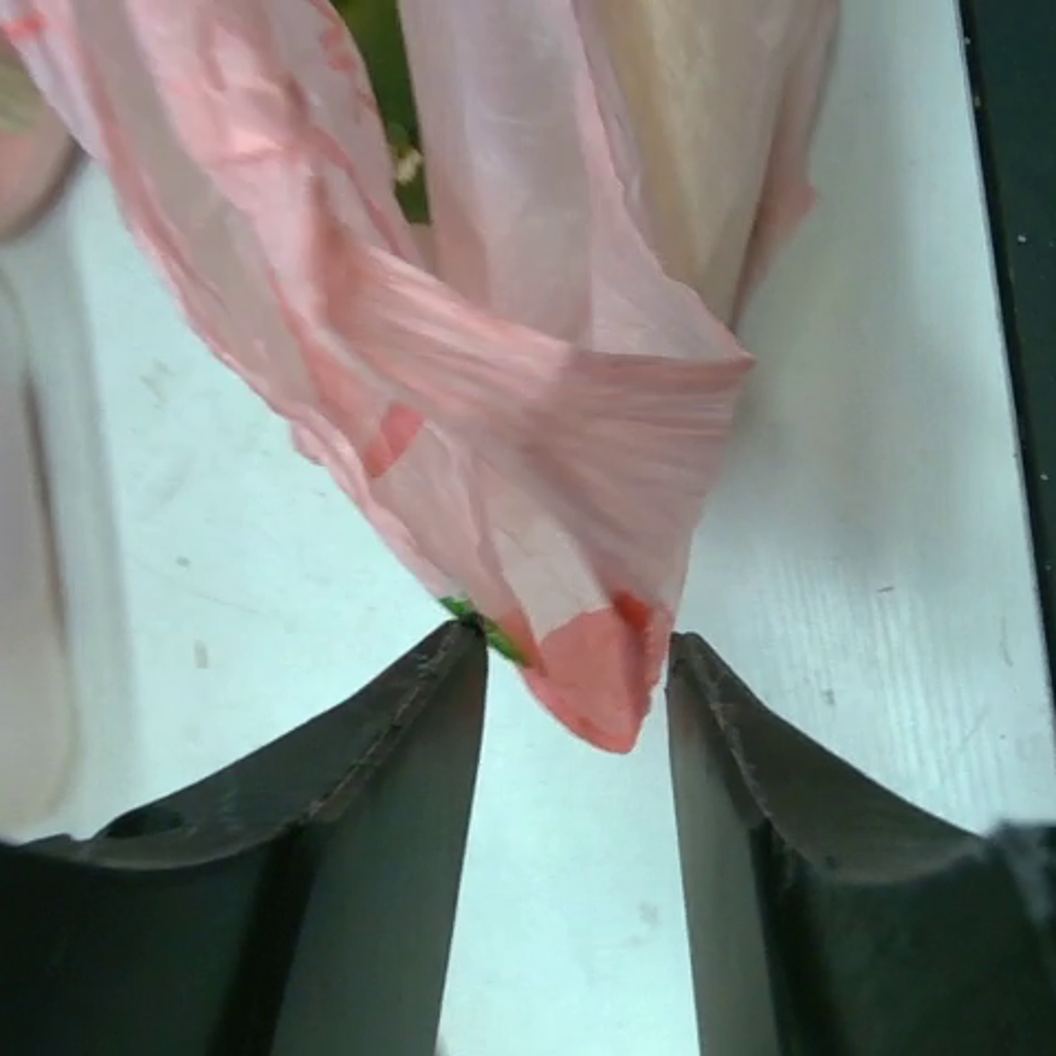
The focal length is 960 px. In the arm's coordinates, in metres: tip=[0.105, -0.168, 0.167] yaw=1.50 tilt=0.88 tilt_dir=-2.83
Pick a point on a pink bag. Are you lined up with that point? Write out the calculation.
Pink bag: at (496, 361)
Where the gripper would land if lowered vertically: (575, 646)
Offset right in the image ≈ -0.004 m
Offset up in the image ≈ 0.043 m
Image right, in the arm's axes = (cos(yaw), sin(yaw)) = (cos(1.50), sin(1.50)) = (0.071, 0.997)
Image up, in the arm's axes = (-sin(yaw), cos(yaw)) = (-0.997, 0.071)
Move = offset right * image right + offset up * image up = -0.004 * (0.071, 0.997) + 0.043 * (-0.997, 0.071) = (-0.043, -0.001) m
Goal = tip + move = (0.105, -0.168) + (-0.043, -0.001) = (0.062, -0.169) m
Length of the move = sqrt((-0.043)^2 + (-0.001)^2) = 0.043 m
Lined up (within 0.02 m)? 0.043 >= 0.02, so no
